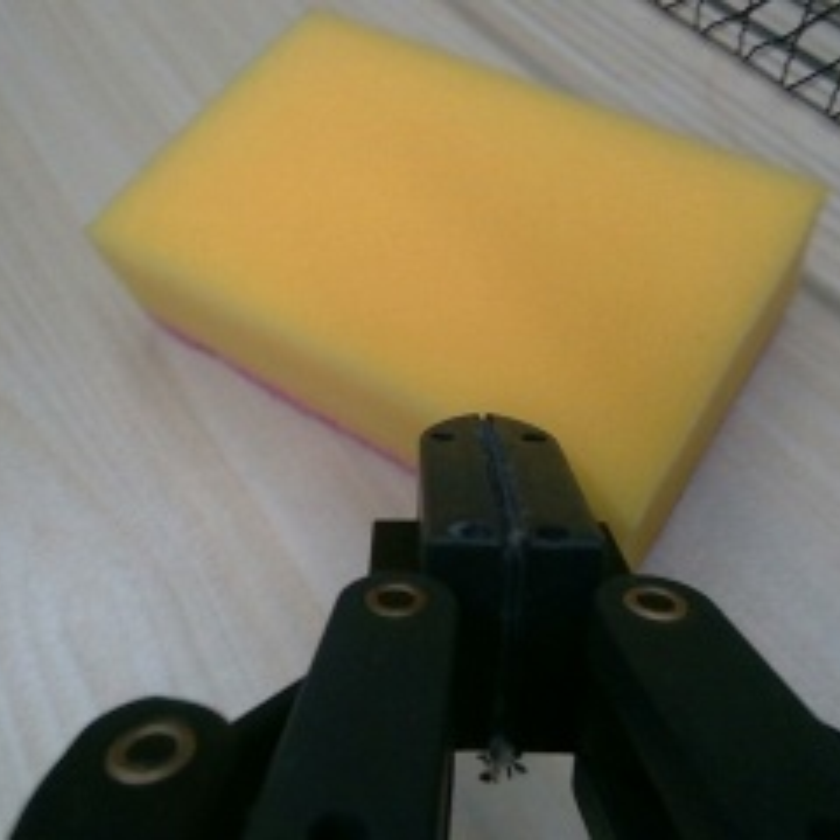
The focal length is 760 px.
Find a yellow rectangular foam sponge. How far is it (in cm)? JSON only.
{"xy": [446, 246], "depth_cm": 12.6}
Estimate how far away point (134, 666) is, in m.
0.13
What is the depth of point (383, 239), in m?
0.13
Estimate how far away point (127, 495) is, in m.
0.14
